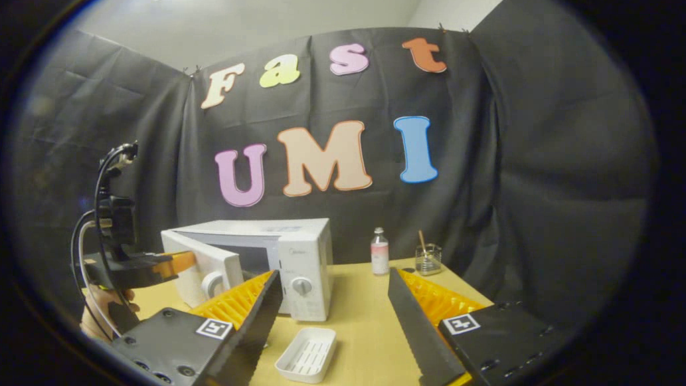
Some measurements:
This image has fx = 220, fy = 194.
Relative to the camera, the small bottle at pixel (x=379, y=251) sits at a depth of 0.713 meters.
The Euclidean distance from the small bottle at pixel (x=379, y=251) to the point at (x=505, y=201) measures 0.611 meters.
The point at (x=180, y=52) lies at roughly 0.764 meters from the camera.
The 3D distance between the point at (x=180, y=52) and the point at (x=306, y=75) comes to 0.977 meters.
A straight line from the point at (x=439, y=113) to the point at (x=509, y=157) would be 0.385 meters long.
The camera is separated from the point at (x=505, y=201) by 0.733 meters.
